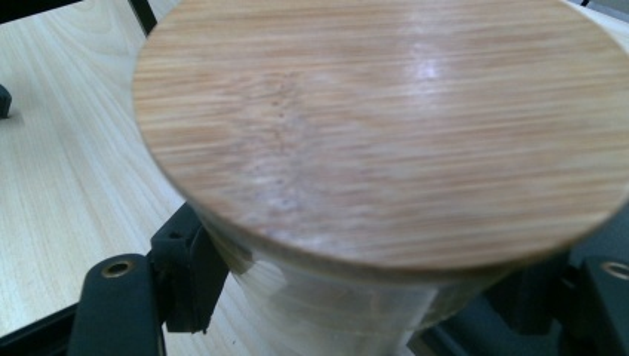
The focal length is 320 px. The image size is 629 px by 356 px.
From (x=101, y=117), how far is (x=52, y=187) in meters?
0.055

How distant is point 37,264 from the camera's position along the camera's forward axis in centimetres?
15.2

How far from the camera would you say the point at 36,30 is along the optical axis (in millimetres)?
274

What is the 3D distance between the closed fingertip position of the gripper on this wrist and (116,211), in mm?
125

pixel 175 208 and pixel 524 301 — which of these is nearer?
pixel 524 301

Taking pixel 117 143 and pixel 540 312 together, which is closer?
pixel 540 312

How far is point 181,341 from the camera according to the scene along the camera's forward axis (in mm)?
130

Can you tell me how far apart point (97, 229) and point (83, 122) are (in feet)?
0.284

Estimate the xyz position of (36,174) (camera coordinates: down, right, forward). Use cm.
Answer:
(-0.2, -15.9, 18.3)

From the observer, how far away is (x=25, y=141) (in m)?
0.199

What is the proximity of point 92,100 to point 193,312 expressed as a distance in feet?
0.696

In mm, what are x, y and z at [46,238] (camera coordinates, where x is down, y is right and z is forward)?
(30, -133, 159)

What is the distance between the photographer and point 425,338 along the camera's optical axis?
116mm

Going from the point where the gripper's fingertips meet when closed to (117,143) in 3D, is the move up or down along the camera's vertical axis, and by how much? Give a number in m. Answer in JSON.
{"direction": "up", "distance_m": 0.028}

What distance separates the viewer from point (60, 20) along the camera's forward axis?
11.14 inches

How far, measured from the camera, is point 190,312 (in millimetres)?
70

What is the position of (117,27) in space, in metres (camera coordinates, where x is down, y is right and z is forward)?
(-0.128, -0.167, 0.273)

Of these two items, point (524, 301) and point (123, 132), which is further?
point (123, 132)

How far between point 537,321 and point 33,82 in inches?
12.50

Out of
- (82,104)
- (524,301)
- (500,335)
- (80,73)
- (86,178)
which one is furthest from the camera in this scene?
(80,73)

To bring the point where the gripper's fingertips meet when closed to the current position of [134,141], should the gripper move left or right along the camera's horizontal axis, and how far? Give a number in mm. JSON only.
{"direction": "left", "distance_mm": 119}

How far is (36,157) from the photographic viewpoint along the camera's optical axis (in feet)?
0.625

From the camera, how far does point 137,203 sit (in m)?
0.170

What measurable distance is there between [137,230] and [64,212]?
0.044 m

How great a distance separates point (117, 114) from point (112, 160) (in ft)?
0.131

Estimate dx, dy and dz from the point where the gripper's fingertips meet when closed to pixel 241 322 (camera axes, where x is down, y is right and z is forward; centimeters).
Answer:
(5.4, -3.9, 2.2)

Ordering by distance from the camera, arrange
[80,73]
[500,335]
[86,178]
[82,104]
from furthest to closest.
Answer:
[80,73] → [82,104] → [86,178] → [500,335]
